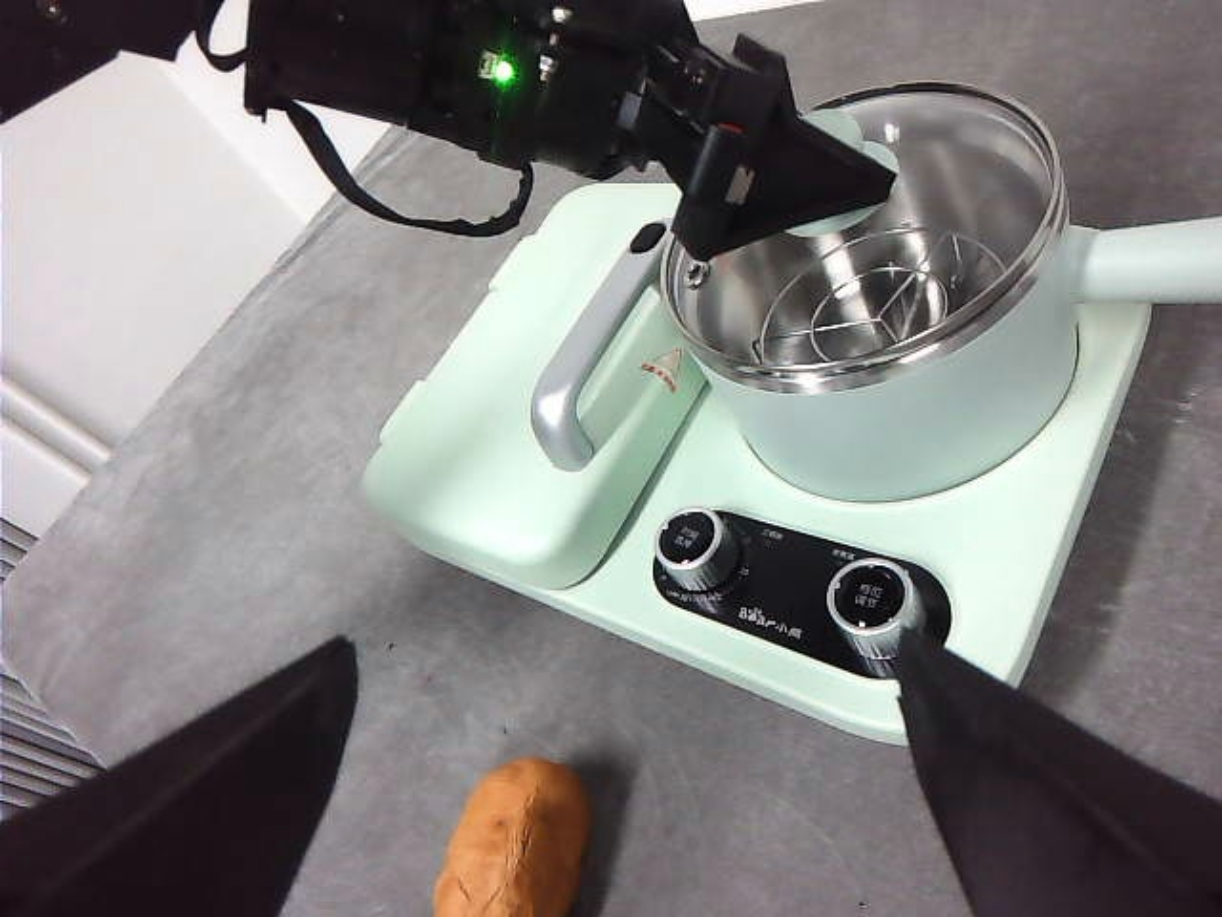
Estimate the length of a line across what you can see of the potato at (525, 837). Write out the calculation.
True size ≈ 5.9 cm
Edges: (451, 837), (587, 837)
Size in pixels = 587 − 451 = 136 px
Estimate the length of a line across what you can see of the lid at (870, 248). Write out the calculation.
True size ≈ 14.8 cm
Edges: (730, 377), (1024, 109)
Size in pixels = √((1024 − 730)² + (377 − 109)²) = 398 px
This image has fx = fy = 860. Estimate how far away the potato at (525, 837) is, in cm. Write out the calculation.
Distance from the camera = focal length × true size ÷ size in pixels = 860 × 5.9 ÷ 136 = 37.3 cm
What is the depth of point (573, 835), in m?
0.382
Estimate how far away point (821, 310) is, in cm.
39.2
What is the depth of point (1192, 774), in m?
0.312
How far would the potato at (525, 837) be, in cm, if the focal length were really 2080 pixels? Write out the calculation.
Distance from the camera = focal length × true size ÷ size in pixels = 2080 × 5.9 ÷ 136 = 90.2 cm
